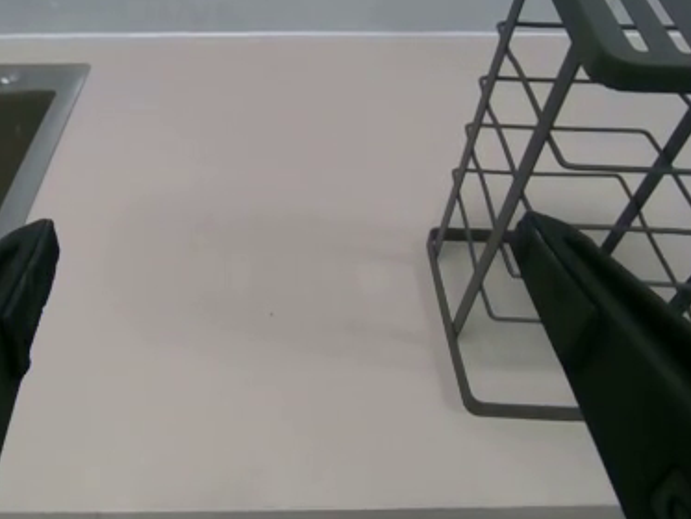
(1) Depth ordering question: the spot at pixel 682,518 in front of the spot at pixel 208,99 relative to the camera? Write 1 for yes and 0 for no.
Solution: 1
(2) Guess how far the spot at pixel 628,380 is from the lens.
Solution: That's 9.9 centimetres.
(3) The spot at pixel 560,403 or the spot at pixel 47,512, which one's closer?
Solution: I'd say the spot at pixel 47,512.
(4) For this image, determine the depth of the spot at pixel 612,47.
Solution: Maybe 23.2 centimetres.
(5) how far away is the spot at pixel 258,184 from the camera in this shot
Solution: That's 48.7 centimetres.
